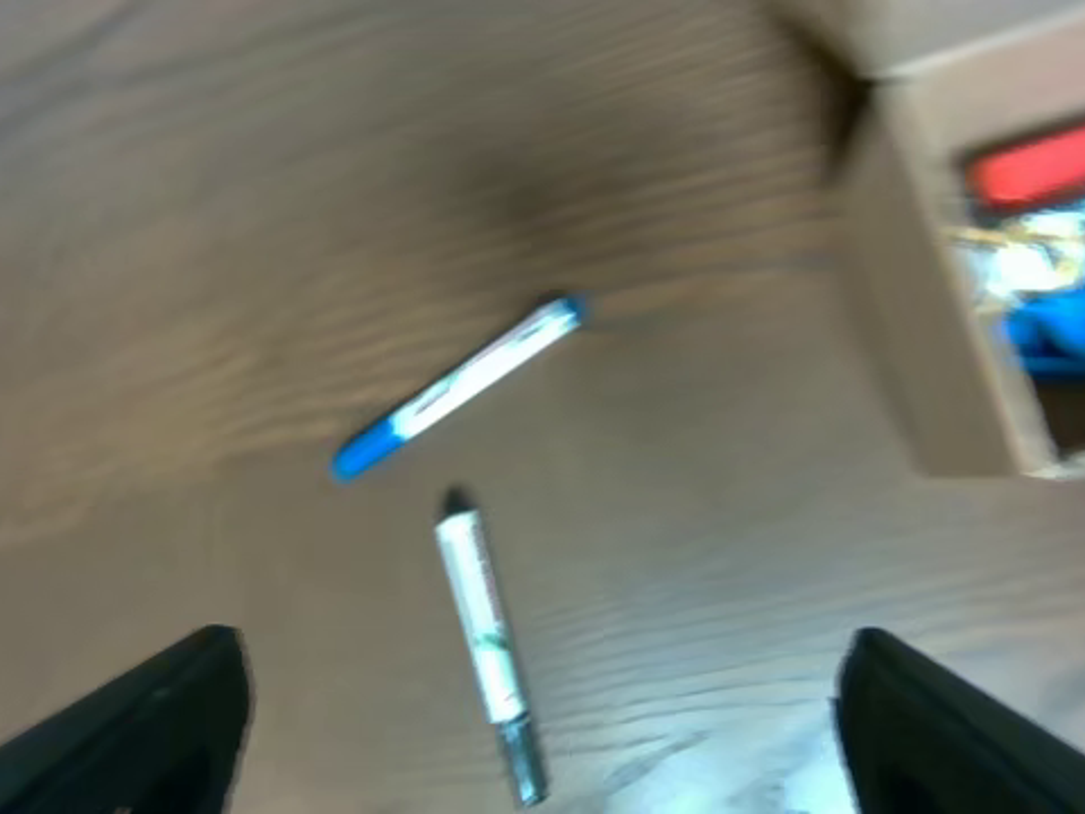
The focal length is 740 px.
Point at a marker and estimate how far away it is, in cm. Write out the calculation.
Position in the image: (559, 317)
Opposite edges: (334, 469), (579, 303)
Span in pixels = √((579 - 334)² + (469 - 303)²) = 296 px
Actual span ≈ 14.3 cm
Distance = focal length × actual span / span in pixels = 740 × 14.3 / 296 = 35.8 cm
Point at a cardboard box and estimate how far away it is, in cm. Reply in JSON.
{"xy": [995, 68], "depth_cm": 24.6}
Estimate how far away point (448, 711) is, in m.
0.345
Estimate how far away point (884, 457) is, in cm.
32.0
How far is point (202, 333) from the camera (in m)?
0.391
